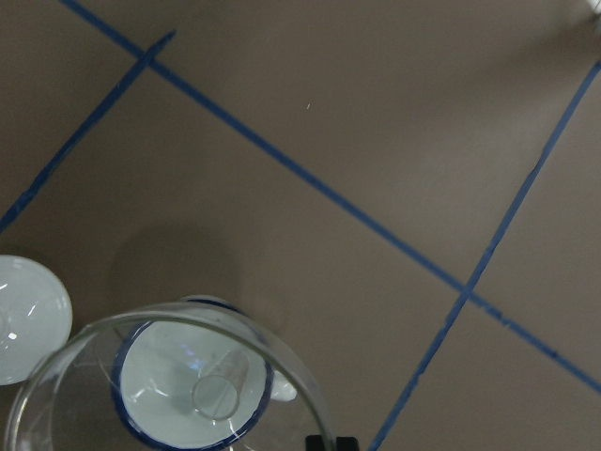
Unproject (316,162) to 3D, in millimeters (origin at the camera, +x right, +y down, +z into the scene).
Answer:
(17, -66, 441)

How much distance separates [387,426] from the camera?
43.9 cm

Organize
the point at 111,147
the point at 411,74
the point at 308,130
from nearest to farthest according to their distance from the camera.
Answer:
1. the point at 111,147
2. the point at 308,130
3. the point at 411,74

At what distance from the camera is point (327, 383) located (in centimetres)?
42.9

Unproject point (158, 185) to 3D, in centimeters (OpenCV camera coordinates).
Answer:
(-13.3, -3.9, 40.9)

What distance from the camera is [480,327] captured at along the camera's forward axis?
0.468m

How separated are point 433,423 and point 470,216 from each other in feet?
0.723

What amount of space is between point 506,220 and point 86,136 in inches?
17.23

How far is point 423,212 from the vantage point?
0.461m

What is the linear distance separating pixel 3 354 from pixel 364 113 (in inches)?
15.84

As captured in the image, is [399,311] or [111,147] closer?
[111,147]

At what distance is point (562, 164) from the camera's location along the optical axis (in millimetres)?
500

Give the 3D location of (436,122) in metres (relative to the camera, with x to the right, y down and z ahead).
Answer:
(0.147, -0.113, 0.472)

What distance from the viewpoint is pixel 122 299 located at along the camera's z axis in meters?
0.397

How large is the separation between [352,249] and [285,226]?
0.073 m

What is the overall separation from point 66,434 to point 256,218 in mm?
249

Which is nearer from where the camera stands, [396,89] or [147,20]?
[147,20]

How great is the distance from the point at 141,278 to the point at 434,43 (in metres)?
0.393

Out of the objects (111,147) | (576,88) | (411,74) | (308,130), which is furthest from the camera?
(576,88)

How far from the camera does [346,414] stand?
0.431 m

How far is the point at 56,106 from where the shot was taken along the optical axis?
0.395 m

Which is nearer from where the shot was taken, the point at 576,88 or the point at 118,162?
the point at 118,162

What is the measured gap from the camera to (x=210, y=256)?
41.4cm
